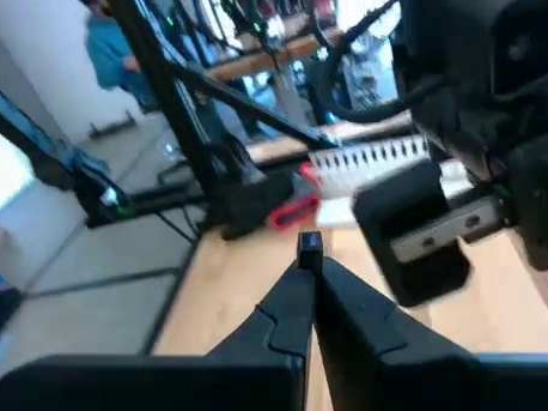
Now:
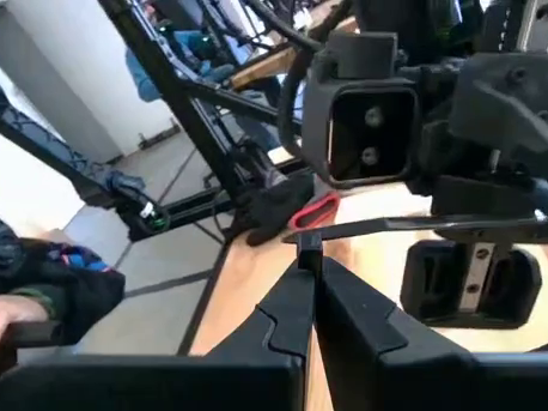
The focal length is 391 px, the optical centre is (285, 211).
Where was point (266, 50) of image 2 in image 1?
[236, 52]
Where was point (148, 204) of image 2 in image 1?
[111, 190]
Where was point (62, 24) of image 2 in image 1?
out of view
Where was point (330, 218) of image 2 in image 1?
[310, 218]
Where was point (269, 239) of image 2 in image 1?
[244, 235]
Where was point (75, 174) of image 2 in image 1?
[35, 149]
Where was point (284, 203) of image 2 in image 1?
[261, 199]
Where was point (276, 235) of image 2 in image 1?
[252, 231]
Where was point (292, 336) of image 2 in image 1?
on the gripper
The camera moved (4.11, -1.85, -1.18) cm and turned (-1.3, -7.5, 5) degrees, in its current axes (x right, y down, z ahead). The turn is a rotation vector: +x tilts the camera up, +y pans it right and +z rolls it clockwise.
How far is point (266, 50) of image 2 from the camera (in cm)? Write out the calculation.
In image 1: (236, 52)
Lens distortion: small
Without the rotation = (236, 52) rotated by (1.3, 7.5, -5) degrees = (273, 46)
Disparity in x = 273 − 266 = 7 px, too small to triangulate
Depth by eye ≈ 213.3 cm
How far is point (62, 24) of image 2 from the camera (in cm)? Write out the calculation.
In image 1: out of view, so can't triangulate
Depth by eye ≈ 398.2 cm
